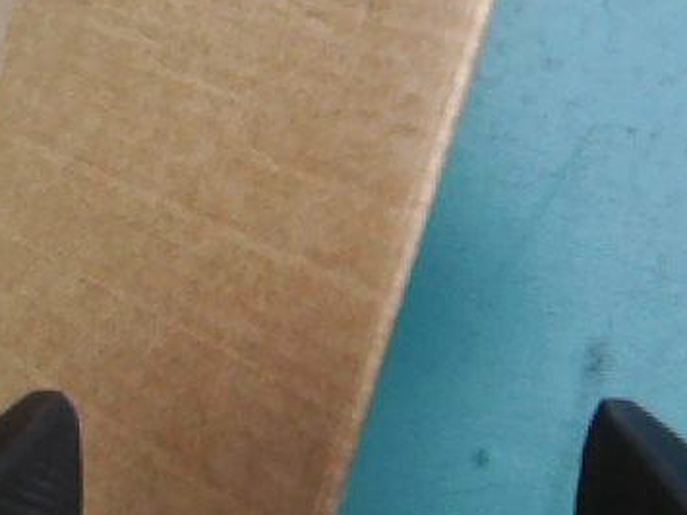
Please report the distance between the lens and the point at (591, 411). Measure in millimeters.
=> 245 mm.
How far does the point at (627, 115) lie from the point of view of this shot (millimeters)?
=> 238 mm.
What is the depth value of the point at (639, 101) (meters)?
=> 0.238 m.
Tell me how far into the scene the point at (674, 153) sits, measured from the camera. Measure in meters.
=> 0.239 m.
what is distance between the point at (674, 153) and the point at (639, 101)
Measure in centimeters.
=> 1.6 cm.
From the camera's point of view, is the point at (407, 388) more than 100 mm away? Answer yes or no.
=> Yes.
